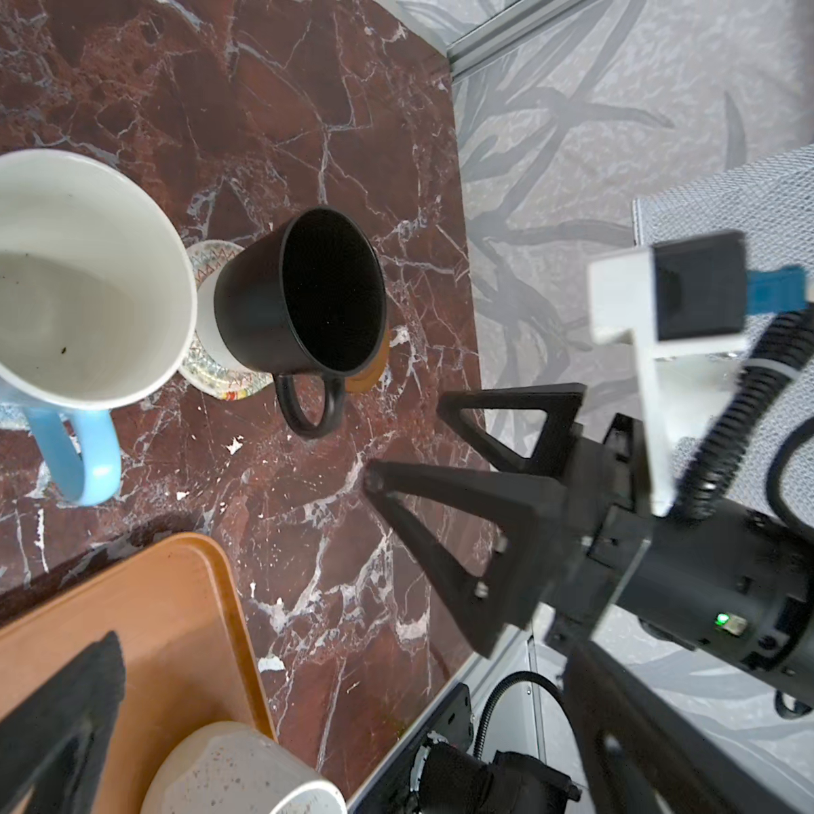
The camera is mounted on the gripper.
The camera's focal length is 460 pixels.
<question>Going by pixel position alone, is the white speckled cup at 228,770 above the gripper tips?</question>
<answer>No.</answer>
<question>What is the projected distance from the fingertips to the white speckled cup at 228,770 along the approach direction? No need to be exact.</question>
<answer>0.08 m more.</answer>
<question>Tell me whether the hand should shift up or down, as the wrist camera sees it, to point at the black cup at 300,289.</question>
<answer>Should be up.</answer>
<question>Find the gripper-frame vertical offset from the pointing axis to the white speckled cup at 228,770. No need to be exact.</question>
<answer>Move the gripper 0.19 m down.</answer>
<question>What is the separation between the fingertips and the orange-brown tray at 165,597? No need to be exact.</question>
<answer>I estimate 0.23 m.</answer>
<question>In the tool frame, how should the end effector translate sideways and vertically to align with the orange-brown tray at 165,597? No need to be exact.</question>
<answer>You'd move 0.11 m left and 0.14 m down.</answer>
